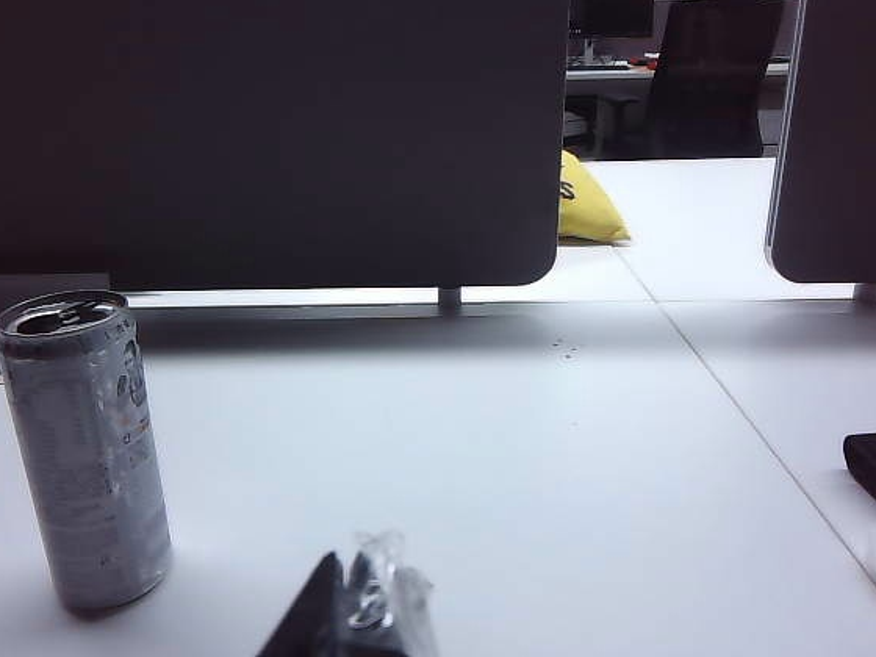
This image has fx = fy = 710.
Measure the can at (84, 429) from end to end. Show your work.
Actual span ≈ 15.1 cm
Edge pixels: (56, 292), (121, 606)
Apparent span = √((121 − 56)² + (606 − 292)²) = 321 px
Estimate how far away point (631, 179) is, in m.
1.22
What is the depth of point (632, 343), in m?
0.60
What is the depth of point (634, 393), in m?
0.53
